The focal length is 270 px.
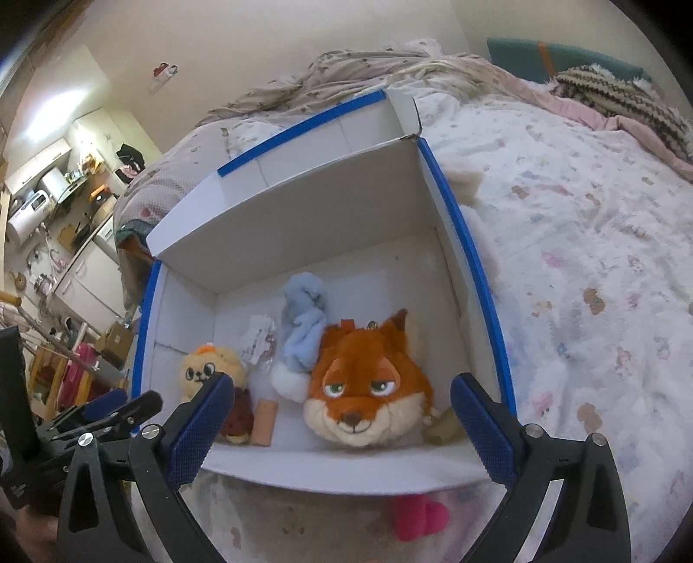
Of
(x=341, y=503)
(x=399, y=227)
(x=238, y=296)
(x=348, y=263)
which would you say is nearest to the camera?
(x=341, y=503)

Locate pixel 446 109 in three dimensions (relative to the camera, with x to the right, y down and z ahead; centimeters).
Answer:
(30.5, -57.2, 60.3)

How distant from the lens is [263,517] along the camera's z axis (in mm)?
198

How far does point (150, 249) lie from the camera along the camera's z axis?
27.9 cm

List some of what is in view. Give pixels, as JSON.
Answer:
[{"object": "bed", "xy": [584, 243]}]

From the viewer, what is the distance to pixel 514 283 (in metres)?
0.24

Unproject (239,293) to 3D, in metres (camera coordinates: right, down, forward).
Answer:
(-0.151, -0.010, 0.364)

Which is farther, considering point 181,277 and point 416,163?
point 181,277

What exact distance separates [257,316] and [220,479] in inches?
8.30

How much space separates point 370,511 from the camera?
0.18 metres

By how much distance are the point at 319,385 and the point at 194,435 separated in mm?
154

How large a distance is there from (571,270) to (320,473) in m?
0.30

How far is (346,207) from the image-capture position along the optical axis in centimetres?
24.7

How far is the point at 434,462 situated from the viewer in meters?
0.13

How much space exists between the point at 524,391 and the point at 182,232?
1.525 feet

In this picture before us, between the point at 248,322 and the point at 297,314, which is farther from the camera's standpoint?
the point at 248,322

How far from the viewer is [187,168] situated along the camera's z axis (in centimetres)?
61.7

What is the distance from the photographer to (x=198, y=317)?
0.34 metres
